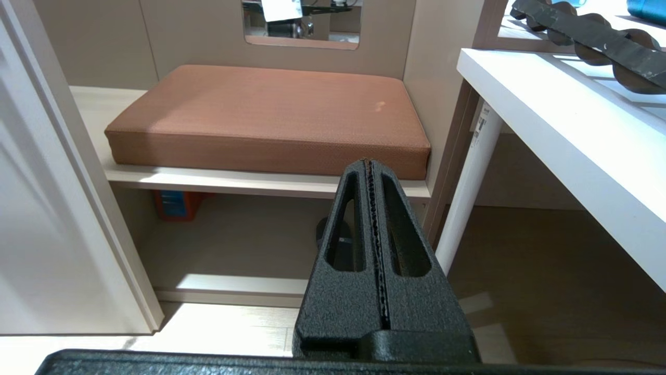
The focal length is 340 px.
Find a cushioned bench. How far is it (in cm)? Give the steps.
Pixel: (270, 115)
Endpoints: (122, 112), (423, 128)
Size in the image = √((423 - 122)² + (128 - 112)²) = 301 px
Actual size ≈ 65.5 cm
Distance = focal length × actual size / size in the image = 340 × 65.5 / 301 = 74.0 cm
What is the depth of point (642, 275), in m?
1.100
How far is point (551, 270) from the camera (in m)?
1.085
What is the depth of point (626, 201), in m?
0.236
